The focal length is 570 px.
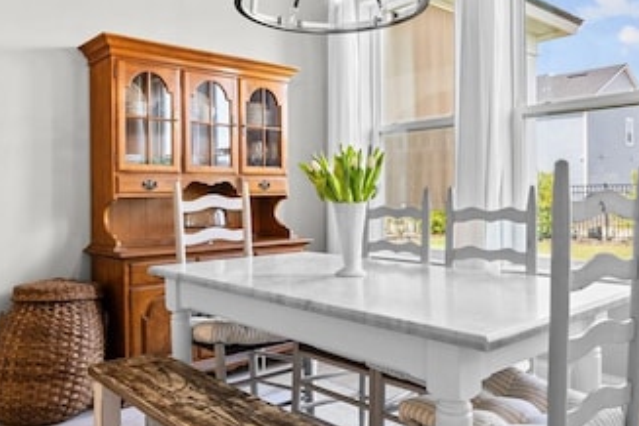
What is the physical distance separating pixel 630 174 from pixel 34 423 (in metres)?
3.22

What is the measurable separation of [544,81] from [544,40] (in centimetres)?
25

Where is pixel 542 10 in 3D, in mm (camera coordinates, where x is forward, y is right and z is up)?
(3439, 1340, 1219)

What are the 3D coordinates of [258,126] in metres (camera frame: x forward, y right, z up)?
(3.71, -0.40, 0.57)

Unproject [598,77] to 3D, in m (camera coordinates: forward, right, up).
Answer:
(3.16, 1.54, 0.75)

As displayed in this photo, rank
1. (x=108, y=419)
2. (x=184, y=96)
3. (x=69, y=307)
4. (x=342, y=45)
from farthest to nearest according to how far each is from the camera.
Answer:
1. (x=342, y=45)
2. (x=184, y=96)
3. (x=69, y=307)
4. (x=108, y=419)

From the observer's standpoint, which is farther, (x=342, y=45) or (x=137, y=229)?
(x=342, y=45)

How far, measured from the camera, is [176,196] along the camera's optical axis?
258 centimetres

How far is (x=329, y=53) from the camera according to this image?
4398 mm

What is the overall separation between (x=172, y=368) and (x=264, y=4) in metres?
2.95

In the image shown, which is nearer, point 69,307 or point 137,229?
point 69,307

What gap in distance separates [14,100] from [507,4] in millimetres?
2853

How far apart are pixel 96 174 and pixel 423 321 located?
2.45 m

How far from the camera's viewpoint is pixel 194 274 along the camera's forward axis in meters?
2.14

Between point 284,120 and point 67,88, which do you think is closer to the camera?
point 67,88

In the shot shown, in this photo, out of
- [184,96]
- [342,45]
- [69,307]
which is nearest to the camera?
[69,307]

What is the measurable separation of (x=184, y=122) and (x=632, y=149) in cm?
246

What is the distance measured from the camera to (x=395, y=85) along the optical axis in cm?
426

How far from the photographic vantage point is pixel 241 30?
13.2ft

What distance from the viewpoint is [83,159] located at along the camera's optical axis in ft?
10.7

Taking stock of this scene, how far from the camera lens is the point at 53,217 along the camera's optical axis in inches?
124

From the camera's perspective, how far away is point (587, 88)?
3.20 meters

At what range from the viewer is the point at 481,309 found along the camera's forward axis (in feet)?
4.94
